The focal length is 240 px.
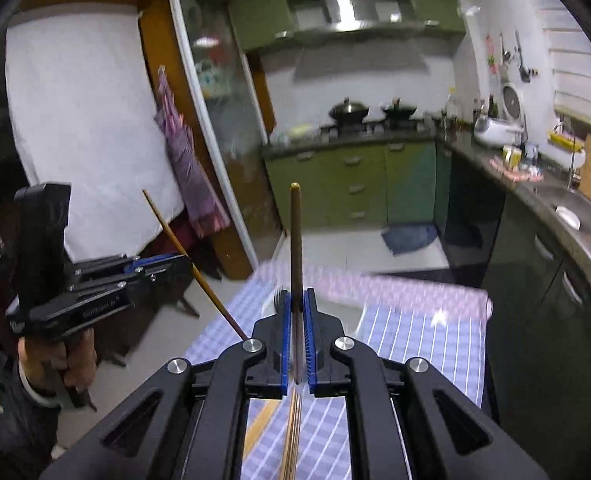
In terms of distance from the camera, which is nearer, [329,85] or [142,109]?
[142,109]

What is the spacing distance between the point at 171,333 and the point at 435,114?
2.669m

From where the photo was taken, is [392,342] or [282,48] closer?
[392,342]

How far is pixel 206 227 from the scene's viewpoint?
145.6cm

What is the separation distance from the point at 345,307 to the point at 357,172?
149.7 cm

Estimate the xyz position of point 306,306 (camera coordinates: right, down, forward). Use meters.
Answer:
(0.005, 0.030, 0.106)

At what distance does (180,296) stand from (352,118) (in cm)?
178.5

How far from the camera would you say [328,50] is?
156.1 cm

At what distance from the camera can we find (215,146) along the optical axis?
3.735 feet

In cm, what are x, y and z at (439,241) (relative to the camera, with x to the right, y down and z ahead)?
(114.1, 1.4, 166.3)

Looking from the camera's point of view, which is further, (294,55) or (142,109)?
(294,55)

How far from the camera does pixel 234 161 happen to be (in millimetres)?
1373

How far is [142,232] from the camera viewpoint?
1028mm

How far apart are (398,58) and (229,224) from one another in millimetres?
1943

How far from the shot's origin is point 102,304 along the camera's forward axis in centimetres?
11.7

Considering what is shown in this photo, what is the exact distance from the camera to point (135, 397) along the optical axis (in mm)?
49

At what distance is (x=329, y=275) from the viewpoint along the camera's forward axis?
602 mm

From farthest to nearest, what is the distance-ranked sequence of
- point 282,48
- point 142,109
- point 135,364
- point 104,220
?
point 282,48, point 135,364, point 142,109, point 104,220

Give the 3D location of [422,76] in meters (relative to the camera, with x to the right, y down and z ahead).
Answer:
(1.108, -1.421, 1.507)

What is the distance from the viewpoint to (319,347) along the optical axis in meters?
0.082

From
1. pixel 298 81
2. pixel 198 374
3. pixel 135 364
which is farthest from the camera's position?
pixel 298 81

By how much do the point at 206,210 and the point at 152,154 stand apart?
1.499ft

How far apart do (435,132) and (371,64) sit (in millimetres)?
815
